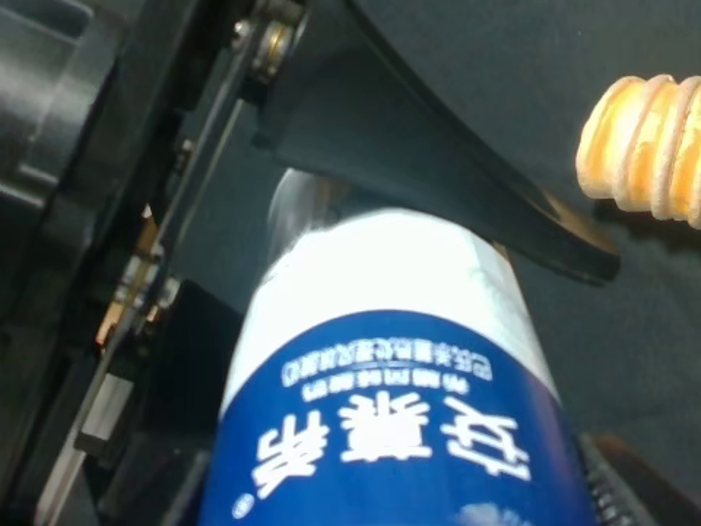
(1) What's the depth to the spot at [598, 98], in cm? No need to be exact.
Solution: It's about 42 centimetres away.
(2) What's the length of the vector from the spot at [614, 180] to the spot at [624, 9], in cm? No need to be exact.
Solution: About 10 centimetres, straight-line.
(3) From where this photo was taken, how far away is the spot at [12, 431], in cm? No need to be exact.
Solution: Somewhere near 16 centimetres.
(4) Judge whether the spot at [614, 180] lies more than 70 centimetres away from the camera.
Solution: no
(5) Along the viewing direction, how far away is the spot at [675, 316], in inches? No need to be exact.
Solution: Close to 15 inches.
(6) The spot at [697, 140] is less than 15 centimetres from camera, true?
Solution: no
